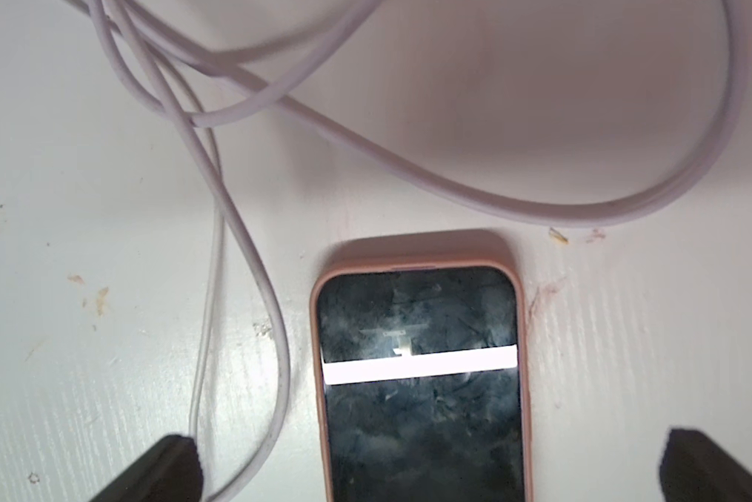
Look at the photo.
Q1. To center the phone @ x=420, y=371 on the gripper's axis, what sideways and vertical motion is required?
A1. left by 0.3 cm, down by 4.7 cm

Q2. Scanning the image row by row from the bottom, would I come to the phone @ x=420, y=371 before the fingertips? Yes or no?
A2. no

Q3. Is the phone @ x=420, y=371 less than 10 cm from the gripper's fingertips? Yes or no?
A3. yes

